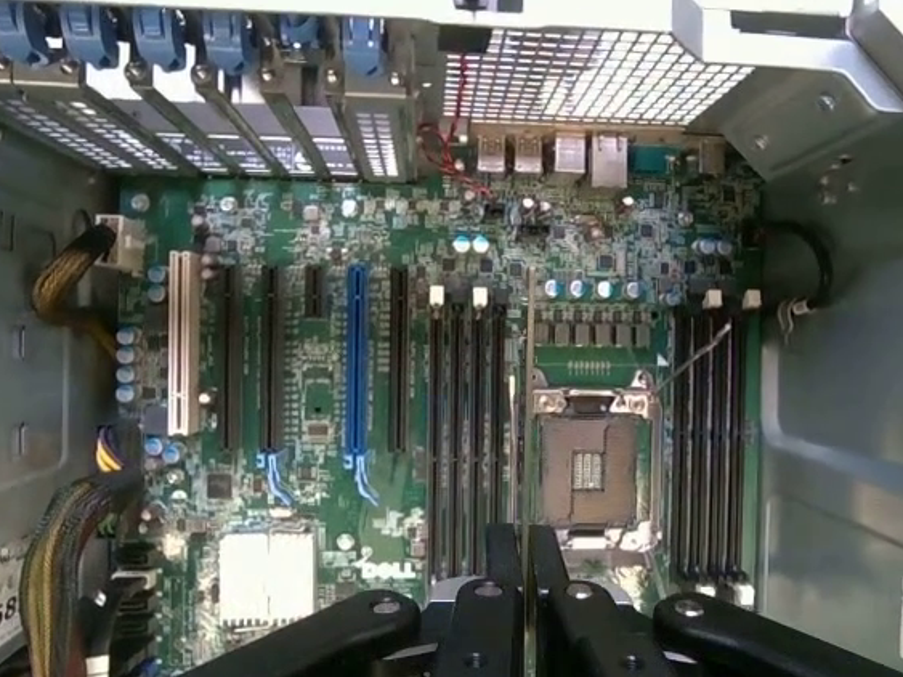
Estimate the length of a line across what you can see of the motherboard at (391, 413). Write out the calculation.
Physical size ~ 30.7 cm
Edge pixels: (141, 427), (756, 393)
Size in the image = sqrt((756 - 141)**2 + (427 - 393)**2) = 616 px
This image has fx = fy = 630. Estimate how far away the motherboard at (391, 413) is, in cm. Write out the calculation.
Depth = focal length * physical size / size in the image = 630 * 30.7 / 616 = 31.4 cm
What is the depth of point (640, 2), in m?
0.168
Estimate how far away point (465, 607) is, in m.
0.102
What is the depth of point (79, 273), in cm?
23.9
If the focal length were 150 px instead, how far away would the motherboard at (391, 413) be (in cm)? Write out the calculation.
Depth = focal length * physical size / size in the image = 150 * 30.7 / 616 = 7.5 cm
